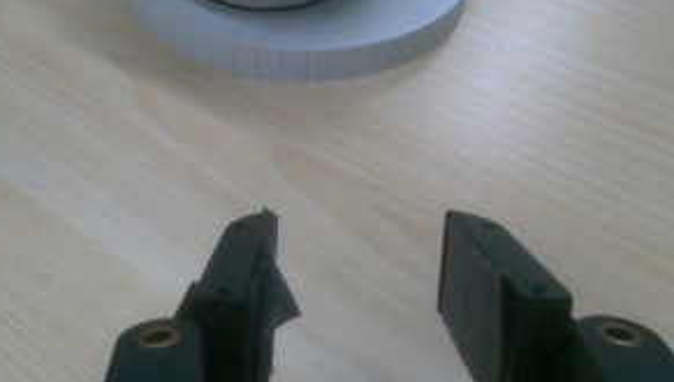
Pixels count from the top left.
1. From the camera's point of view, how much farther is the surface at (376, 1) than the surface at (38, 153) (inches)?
1.9
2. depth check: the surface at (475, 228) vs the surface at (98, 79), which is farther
surface at (98, 79)
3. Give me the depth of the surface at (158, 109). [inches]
7.6
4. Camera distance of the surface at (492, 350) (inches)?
3.1
